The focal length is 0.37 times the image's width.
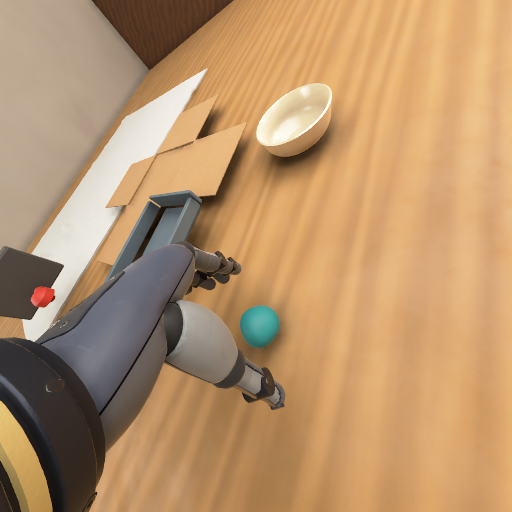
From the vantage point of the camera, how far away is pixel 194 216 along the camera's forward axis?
0.306 meters

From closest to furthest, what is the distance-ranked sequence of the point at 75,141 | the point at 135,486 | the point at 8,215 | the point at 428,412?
the point at 428,412
the point at 135,486
the point at 8,215
the point at 75,141

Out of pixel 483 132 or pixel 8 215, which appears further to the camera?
pixel 8 215

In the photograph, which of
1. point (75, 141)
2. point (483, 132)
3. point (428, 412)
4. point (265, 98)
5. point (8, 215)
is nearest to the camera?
point (428, 412)

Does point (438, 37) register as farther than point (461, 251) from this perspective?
Yes

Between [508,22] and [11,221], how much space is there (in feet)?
5.460

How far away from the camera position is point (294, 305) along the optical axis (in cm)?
22.1

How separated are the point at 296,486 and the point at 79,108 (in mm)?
1761

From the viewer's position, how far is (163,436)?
0.774 feet

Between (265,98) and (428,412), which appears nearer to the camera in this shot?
(428,412)

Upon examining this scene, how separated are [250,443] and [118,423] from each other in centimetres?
17.7

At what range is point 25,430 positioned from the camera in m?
0.043

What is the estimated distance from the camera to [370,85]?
0.974 ft

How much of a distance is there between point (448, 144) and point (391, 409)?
0.246 m

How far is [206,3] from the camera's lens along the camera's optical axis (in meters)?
1.039

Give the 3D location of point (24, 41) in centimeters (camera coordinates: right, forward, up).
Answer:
(-110.3, 100.0, 102.2)

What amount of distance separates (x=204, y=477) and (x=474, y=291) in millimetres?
280

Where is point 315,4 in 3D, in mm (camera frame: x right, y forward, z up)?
(143, 504, 604)

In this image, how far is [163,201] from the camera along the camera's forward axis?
34.7cm

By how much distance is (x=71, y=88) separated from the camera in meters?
1.147

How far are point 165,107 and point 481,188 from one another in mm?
977

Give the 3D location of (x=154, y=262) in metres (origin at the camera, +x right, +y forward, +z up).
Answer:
(-0.051, 0.105, -0.003)

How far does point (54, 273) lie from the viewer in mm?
439
